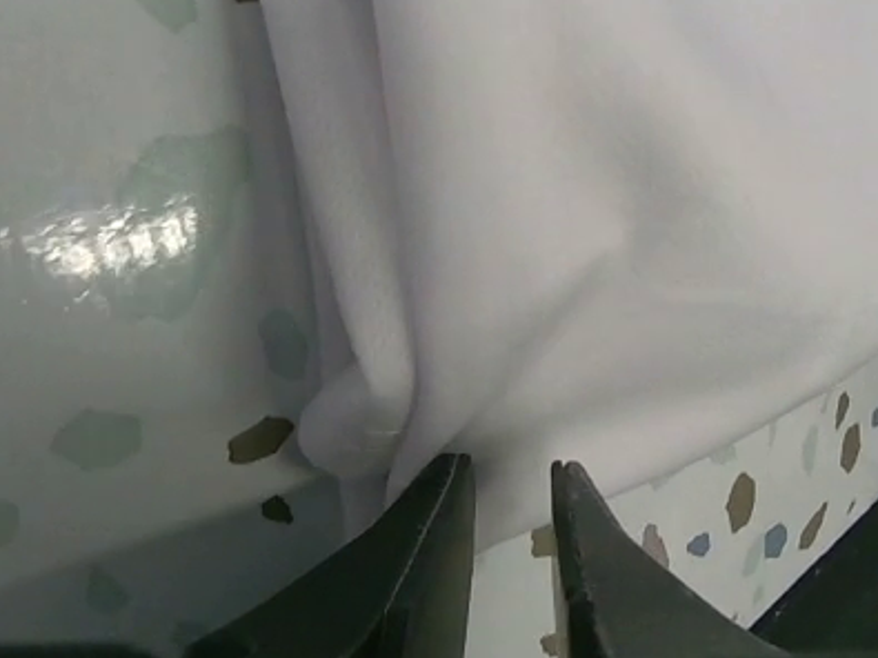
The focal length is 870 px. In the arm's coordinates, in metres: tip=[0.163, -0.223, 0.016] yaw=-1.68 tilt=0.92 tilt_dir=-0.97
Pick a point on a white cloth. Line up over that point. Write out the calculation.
White cloth: pixel (619, 47)
Where the gripper would land: (506, 473)
Offset right in the image: about 0.010 m
Offset up in the image: about 0.070 m
Image right, in the arm's axes = (cos(yaw), sin(yaw)) = (cos(-1.68), sin(-1.68)) = (-0.109, -0.994)
Image up, in the arm's axes = (-sin(yaw), cos(yaw)) = (0.994, -0.109)
Move = offset right * image right + offset up * image up = 0.010 * (-0.109, -0.994) + 0.070 * (0.994, -0.109) = (0.068, -0.018) m
New position = tip + move = (0.163, -0.223) + (0.068, -0.018) = (0.231, -0.241) m
Distance to move = sqrt(0.068^2 + (-0.018)^2) = 0.070 m
Lined up to begin with (within 0.02 m)? 0.070 >= 0.02, so no
